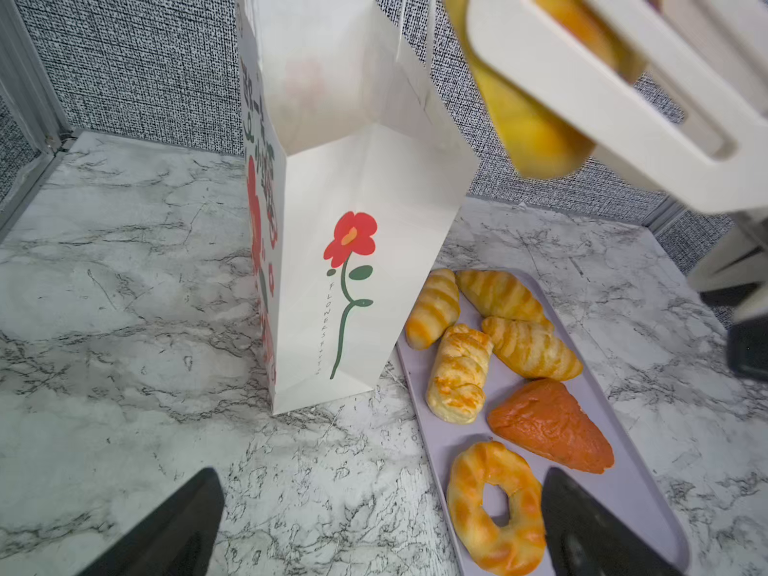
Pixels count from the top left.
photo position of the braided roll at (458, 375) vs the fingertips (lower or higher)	higher
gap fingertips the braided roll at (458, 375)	27.7 cm
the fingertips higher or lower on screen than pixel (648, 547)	higher
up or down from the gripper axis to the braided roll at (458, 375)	down
